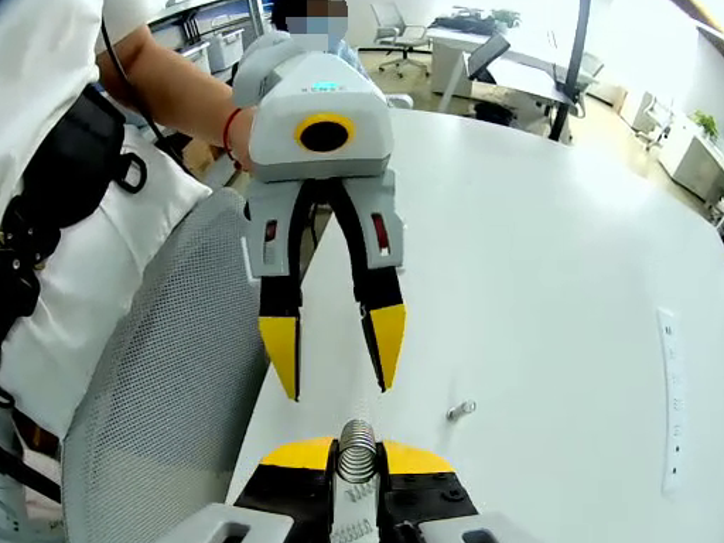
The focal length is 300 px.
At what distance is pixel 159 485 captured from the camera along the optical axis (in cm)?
19.1

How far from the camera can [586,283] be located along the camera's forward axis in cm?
34.7

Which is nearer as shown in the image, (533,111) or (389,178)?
(389,178)

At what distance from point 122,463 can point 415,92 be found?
2.974 meters

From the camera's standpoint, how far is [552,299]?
1.105 ft

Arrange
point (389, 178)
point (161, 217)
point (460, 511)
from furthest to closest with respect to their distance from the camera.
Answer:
point (161, 217)
point (389, 178)
point (460, 511)

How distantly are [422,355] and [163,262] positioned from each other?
28.1 centimetres

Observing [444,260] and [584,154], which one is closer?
[444,260]

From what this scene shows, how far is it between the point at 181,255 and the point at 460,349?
0.307 m

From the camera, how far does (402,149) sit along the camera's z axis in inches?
20.85

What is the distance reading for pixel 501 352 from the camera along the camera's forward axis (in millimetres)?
302

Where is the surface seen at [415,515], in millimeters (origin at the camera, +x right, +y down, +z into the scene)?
(14, 58, 54)

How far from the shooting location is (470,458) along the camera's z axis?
240mm

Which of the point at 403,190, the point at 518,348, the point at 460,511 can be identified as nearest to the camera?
the point at 460,511

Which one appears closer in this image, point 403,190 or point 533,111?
point 403,190

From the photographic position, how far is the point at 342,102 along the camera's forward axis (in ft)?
0.370

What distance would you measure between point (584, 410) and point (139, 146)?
53.0cm

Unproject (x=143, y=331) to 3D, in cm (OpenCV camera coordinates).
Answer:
(-20.1, 5.1, 21.9)

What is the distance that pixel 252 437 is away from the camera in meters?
0.261

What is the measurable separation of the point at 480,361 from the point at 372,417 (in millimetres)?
131

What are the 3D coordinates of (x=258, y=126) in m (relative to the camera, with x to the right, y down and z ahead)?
(-0.047, -0.068, 0.121)

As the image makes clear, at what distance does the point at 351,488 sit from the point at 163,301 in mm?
255

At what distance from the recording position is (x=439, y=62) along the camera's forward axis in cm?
202.2
